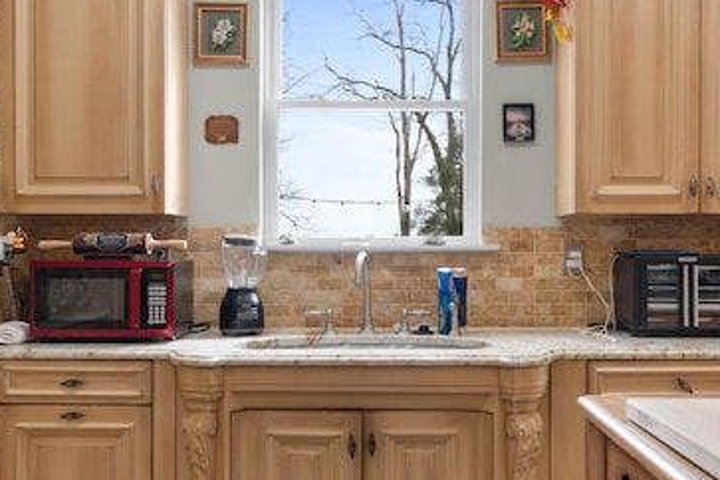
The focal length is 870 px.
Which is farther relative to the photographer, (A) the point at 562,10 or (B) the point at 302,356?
(A) the point at 562,10

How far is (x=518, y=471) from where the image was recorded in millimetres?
2767

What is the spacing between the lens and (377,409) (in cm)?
282

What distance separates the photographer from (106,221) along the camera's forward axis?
360cm

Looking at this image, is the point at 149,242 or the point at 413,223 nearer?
the point at 149,242

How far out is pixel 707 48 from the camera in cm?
322

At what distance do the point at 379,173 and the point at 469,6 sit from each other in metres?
0.80

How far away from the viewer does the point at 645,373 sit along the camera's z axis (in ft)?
9.59

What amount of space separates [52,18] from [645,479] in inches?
112

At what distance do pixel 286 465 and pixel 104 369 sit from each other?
0.69 meters

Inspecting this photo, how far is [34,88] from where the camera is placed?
130 inches

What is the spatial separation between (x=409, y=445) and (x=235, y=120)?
156 centimetres

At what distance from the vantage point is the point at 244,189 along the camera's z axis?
3.61m

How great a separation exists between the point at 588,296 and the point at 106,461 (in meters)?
1.97

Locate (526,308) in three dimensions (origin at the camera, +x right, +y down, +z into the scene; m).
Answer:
(0.69, 0.28, 3.58)

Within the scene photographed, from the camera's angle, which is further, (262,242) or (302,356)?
(262,242)

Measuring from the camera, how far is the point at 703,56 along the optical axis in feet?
10.6

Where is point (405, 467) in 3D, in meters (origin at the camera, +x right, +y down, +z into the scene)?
(0.15, 0.74, 2.81)

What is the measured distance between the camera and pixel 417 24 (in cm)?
376

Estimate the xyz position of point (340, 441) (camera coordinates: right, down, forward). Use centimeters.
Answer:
(-6, 65, 282)

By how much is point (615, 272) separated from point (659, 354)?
1.96ft
